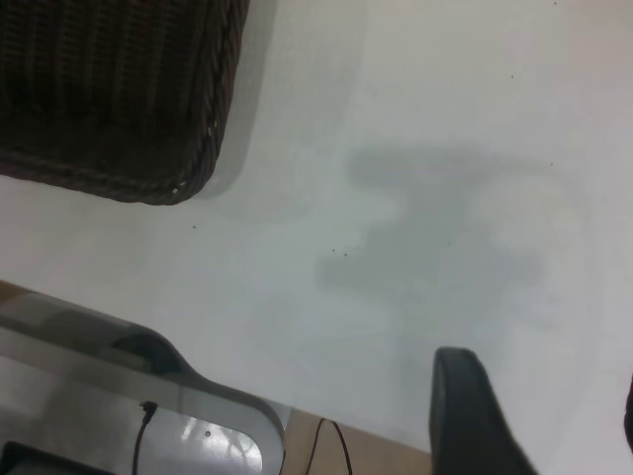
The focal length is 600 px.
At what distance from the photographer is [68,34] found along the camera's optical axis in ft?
1.38

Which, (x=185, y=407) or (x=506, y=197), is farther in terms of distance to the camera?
(x=185, y=407)

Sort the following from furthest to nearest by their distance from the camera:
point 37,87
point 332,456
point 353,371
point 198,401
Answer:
point 198,401
point 332,456
point 353,371
point 37,87

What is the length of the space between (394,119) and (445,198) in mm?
70

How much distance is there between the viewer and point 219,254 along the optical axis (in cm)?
46.0

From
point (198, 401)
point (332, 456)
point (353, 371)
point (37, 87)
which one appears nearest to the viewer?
point (37, 87)

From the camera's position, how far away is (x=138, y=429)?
2.448 ft

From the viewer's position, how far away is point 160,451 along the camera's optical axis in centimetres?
72.4

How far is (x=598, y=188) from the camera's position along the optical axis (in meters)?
0.45

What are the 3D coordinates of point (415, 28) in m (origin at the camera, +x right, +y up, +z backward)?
(0.076, 0.156, -0.439)

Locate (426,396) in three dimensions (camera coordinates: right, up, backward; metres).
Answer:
(0.089, -0.119, -0.467)

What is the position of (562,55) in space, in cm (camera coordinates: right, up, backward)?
(18.1, 13.5, -43.9)

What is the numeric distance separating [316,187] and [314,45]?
0.10m

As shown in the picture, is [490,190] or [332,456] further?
[332,456]

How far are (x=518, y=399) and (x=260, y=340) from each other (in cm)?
20.3

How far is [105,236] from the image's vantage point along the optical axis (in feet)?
1.51

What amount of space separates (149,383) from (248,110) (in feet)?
1.40

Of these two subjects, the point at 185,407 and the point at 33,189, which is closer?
the point at 33,189

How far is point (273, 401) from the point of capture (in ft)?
1.55

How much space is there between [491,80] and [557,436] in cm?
27.6

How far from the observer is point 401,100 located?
17.51 inches

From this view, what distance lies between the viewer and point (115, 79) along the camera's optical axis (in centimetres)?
42.2

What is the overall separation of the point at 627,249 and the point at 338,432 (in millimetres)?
264
